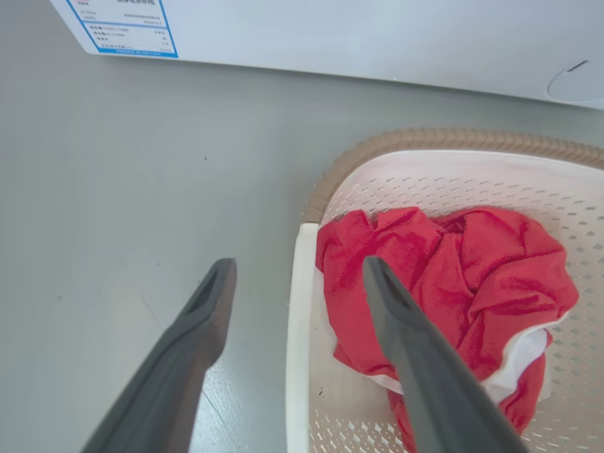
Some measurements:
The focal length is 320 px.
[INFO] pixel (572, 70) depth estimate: 268 mm
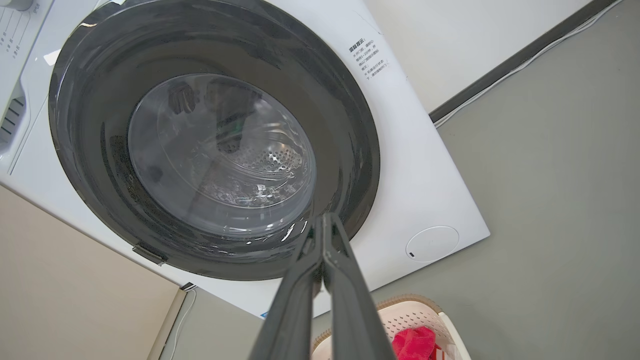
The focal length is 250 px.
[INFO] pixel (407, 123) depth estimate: 332 mm
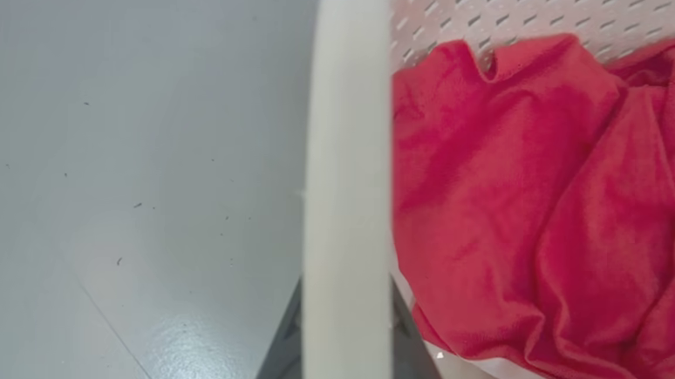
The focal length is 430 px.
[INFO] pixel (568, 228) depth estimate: 171 mm
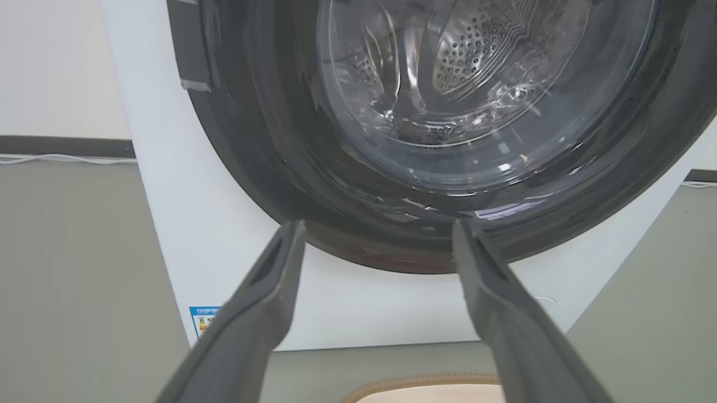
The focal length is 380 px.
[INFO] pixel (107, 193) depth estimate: 801 mm
